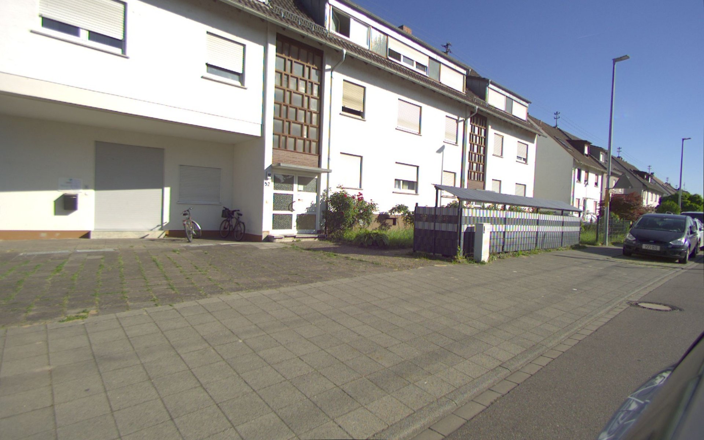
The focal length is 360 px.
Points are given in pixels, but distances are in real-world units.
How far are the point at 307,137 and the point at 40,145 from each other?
796 cm

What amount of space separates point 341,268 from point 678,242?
40.3 feet

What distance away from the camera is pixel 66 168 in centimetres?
1094

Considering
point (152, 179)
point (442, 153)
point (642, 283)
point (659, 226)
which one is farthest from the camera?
point (442, 153)

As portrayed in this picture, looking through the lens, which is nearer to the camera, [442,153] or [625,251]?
[625,251]

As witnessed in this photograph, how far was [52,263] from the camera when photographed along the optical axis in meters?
7.02

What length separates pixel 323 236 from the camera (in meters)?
13.1

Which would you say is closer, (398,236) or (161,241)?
(161,241)

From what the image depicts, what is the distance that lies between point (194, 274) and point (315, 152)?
26.0ft

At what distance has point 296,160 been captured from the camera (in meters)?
12.9

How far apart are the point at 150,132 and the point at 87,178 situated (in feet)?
7.62

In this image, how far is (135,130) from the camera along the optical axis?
39.0 feet

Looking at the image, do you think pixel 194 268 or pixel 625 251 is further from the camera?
pixel 625 251

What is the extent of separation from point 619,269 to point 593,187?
30.8 metres

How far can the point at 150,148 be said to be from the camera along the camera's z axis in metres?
12.1

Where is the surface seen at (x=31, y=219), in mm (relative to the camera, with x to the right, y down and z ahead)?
(-9172, 88, 10562)

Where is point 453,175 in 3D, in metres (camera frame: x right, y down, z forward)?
(5.66, -2.05, 19.44)

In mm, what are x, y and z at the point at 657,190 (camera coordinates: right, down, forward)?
(47928, -3743, 56287)

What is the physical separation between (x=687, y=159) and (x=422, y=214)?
3734 cm

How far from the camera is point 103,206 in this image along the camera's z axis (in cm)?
1152

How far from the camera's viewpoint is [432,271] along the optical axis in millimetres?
7497

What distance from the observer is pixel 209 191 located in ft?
43.7

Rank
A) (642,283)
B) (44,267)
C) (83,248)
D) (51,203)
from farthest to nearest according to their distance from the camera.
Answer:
(51,203) > (83,248) > (642,283) > (44,267)
